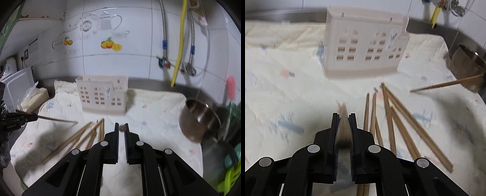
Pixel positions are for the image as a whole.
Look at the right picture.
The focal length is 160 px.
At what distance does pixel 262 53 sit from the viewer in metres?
0.31

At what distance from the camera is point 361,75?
356 millimetres

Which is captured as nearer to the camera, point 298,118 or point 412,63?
point 298,118

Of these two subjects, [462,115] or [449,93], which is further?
[449,93]

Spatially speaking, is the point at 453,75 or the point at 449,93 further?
the point at 453,75

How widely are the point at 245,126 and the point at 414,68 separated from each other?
0.44 m

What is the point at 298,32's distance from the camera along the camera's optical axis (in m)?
0.32

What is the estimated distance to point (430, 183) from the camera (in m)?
0.06

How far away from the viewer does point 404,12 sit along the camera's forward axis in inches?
17.44

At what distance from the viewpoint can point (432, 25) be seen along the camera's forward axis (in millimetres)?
495

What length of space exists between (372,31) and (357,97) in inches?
5.25

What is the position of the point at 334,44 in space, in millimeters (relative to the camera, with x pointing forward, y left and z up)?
(277, 57, 100)

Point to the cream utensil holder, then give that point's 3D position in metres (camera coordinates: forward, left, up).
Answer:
[366, 44], at (0.296, -0.003, 0.105)

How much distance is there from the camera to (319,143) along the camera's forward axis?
86 millimetres

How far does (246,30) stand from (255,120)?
0.700 ft

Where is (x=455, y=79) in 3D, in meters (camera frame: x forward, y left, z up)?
(0.468, -0.306, 0.052)

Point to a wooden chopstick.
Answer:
(343, 130)

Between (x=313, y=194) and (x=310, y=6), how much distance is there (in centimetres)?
39.8

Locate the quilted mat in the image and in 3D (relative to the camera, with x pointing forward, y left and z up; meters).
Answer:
(266, 97), at (0.252, 0.183, -0.004)

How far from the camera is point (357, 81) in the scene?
1.147ft
